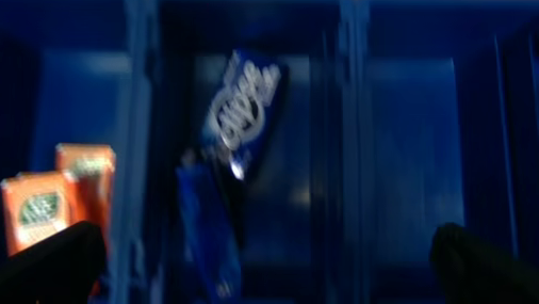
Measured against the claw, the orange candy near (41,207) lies left.
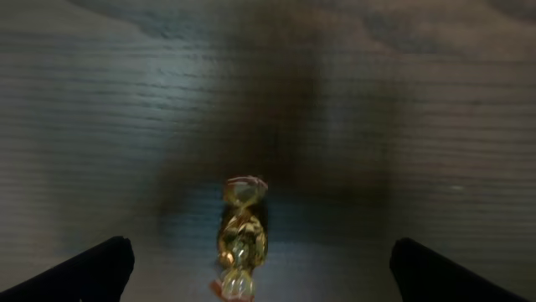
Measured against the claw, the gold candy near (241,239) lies left.
